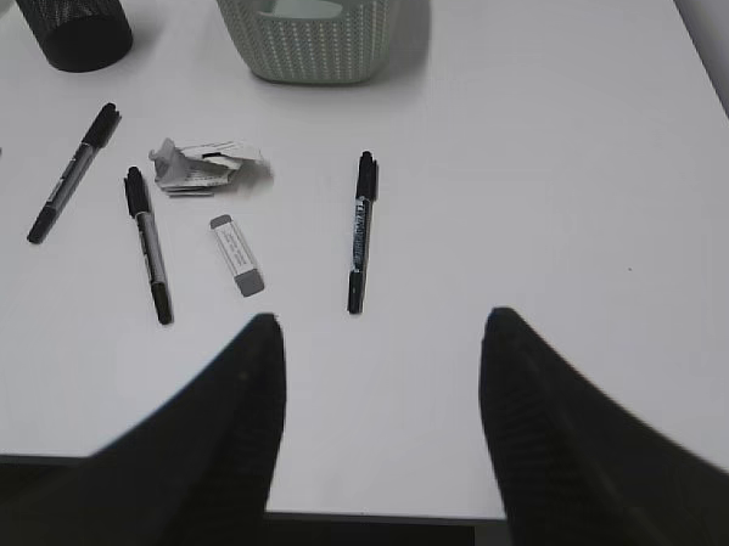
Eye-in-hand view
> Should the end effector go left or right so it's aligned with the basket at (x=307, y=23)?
Left
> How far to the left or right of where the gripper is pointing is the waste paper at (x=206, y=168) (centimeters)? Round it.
Left: 13 centimeters
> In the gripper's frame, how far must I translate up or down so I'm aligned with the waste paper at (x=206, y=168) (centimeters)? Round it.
Down: 7 centimeters
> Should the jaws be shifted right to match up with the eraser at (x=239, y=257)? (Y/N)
N
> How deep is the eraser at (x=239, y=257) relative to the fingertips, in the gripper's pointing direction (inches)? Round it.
Roughly 10 inches
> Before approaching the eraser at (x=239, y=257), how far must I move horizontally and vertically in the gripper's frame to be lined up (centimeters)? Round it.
Left: 9 centimeters, then down: 10 centimeters
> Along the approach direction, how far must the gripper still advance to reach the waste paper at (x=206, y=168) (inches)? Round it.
Roughly 13 inches
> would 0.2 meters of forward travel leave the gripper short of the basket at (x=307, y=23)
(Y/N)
Y
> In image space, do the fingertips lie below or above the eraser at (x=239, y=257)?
Below
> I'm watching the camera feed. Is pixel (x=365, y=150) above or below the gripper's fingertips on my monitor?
Above
